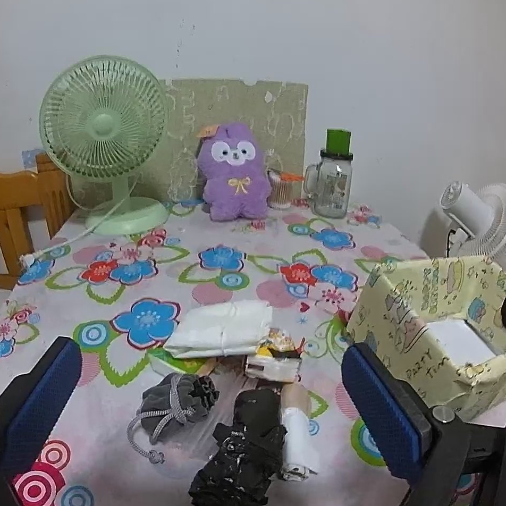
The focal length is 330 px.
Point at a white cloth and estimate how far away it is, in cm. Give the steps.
Position in the image: (228, 328)
Endpoints: (173, 333), (270, 325)
Size in the image = sqrt((270 - 173)^2 + (333 - 325)^2) = 97 px
Actual size ≈ 8.9 cm
Distance from the camera = focal length * actual size / size in the image = 330 * 8.9 / 97 = 30.3 cm
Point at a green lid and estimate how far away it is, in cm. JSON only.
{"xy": [337, 136], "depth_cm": 61.1}
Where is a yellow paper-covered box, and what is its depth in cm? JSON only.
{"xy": [396, 340], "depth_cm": 24.4}
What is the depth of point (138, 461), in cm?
22.0
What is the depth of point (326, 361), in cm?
31.7
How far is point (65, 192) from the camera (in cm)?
71.1
